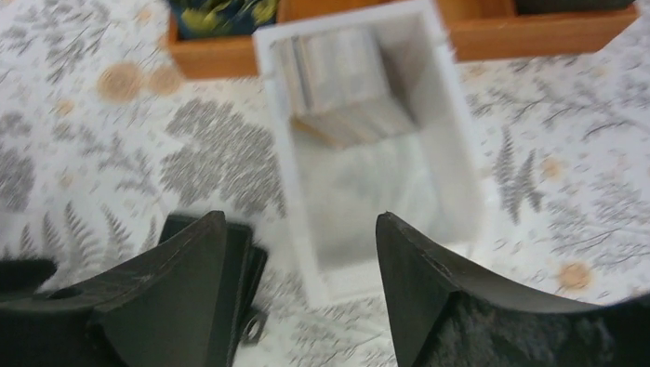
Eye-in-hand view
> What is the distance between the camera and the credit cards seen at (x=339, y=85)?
24.6 cm
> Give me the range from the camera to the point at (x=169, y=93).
33.2 cm
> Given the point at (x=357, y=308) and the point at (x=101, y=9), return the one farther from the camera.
the point at (x=101, y=9)
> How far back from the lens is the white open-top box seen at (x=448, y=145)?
26.6 cm
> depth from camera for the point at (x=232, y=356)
27.0 cm
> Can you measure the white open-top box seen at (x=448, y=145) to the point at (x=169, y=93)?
22.8 cm
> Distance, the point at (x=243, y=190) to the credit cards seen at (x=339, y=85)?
11.8 cm
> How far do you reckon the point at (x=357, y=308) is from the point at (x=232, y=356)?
9.2 cm
